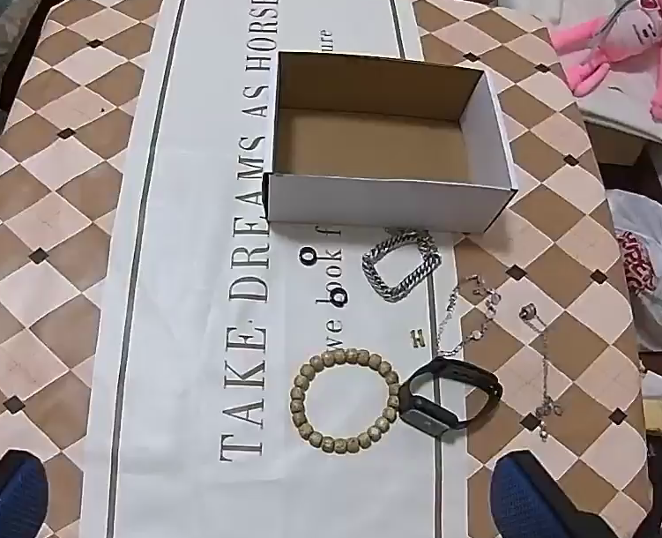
Operator: Estimate depth: the surface at column 656, row 111.
Robot: roughly 85.4 cm
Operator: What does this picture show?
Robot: It shows a table seen from above, with a brown and cream diamond pattern and a white printed runner, holding an open box, bracelets, a black wristband and other small pieces of jewellery.
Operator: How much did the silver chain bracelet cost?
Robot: The photo can't tell us what it cost.
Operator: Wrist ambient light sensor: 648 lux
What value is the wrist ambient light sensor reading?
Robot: It is reading 648 lux.
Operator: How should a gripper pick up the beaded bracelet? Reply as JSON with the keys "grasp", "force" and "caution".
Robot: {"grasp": "pinch the ring of beads from above on one side", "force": "gentle", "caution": "lift slowly so the string isn't overstretched or snagged on nearby items"}
